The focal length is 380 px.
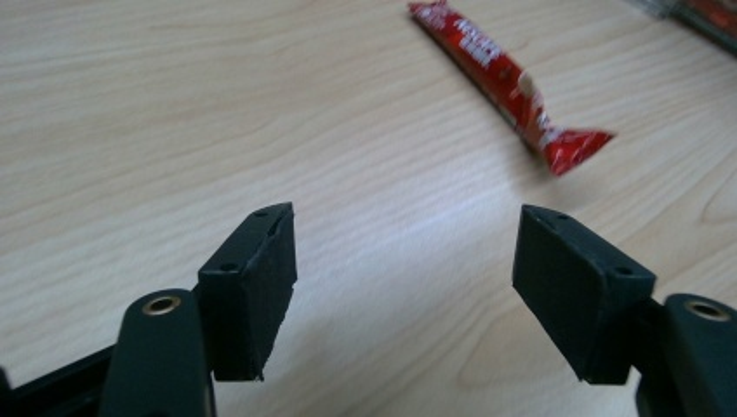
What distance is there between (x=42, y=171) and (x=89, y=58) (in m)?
0.07

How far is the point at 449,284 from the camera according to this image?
0.13m

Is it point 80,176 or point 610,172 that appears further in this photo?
point 610,172

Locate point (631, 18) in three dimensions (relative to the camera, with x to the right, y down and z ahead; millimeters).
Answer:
(173, -125, 246)

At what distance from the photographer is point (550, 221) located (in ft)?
0.29

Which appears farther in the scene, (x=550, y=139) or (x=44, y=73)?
(x=44, y=73)

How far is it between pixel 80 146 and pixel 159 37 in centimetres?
7.9

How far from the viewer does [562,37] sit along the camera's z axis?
0.744 feet

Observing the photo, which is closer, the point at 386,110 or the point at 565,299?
the point at 565,299

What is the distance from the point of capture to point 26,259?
0.13 m

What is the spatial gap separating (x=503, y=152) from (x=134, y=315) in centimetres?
15.3

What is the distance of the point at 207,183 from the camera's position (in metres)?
0.15

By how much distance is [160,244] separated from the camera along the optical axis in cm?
13.3

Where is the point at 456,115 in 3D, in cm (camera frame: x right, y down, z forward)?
(4.2, -4.5, 18.1)

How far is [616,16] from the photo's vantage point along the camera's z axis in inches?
9.65

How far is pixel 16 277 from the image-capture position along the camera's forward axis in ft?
0.40

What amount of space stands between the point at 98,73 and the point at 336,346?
173 millimetres
